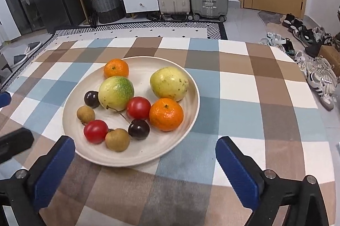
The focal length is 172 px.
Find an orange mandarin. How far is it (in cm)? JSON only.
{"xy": [166, 114], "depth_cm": 23.0}
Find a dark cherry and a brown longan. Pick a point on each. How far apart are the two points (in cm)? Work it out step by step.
Dark cherry: at (139, 129), depth ≈ 23.4 cm
Brown longan: at (85, 114), depth ≈ 26.5 cm
Difference in the image plane ≈ 8.9 cm
Depth difference = 26.5 - 23.4 = 3.1 cm
Total distance = √(difference in the image plane² + depth difference²) = √(8.9² + 3.1²) = 9.4 cm
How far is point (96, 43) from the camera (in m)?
0.509
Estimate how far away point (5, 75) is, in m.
1.687
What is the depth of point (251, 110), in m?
0.249
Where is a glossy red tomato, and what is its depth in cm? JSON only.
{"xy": [96, 131], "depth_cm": 23.9}
